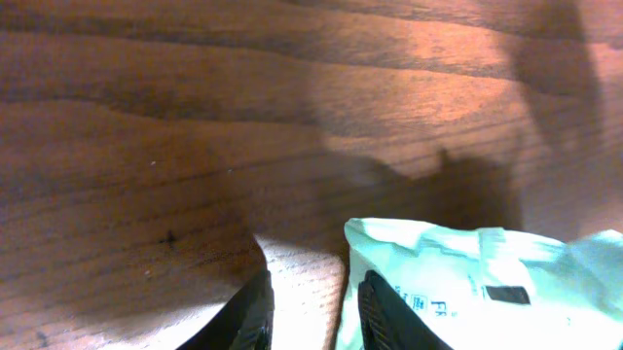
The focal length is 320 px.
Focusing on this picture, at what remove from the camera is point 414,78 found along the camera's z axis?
97mm

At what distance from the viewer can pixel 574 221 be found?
0.154 meters

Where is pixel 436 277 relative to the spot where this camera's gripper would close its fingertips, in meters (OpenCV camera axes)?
(0.040, -0.001, 0.005)

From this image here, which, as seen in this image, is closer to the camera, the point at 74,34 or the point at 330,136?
the point at 74,34

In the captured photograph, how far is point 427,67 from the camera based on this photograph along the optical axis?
98 mm

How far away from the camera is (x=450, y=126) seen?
10.7 cm

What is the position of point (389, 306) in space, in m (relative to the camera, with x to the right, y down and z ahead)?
(0.017, 0.029, 0.070)

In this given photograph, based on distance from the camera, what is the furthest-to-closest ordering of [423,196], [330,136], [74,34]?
[423,196] > [330,136] > [74,34]

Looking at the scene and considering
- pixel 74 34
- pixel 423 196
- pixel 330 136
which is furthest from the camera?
pixel 423 196

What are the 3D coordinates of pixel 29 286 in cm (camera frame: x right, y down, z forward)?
(-6.6, 2.6, 7.3)

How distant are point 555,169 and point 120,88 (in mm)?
164

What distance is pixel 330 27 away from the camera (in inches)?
3.27

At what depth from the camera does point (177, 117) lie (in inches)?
2.95

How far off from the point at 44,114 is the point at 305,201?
0.211 ft

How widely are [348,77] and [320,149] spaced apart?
2.2 cm

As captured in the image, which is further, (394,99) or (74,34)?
(394,99)

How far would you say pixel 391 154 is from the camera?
101 mm

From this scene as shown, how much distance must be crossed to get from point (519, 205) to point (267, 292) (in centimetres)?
11.2

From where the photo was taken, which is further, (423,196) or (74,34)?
(423,196)

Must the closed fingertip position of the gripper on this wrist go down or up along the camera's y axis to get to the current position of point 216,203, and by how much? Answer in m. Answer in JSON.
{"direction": "up", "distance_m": 0.026}

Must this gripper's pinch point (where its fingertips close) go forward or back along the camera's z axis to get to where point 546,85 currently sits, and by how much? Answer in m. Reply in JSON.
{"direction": "forward", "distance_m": 0.025}

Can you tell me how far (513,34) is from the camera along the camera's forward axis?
0.107m

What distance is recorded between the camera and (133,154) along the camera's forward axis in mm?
74

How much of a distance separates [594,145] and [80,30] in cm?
19.3

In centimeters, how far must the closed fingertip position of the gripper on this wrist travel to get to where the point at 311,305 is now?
1.5

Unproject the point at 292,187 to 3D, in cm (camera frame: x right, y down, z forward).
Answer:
(-0.6, 0.3, 9.1)
